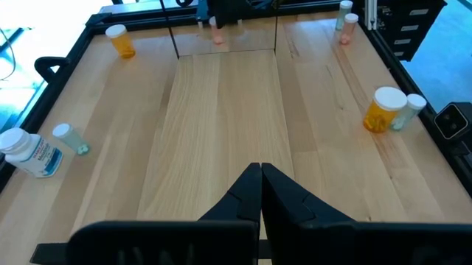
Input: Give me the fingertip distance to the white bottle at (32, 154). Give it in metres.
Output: About 0.413 metres.
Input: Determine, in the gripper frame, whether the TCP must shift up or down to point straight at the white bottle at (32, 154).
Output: Down.
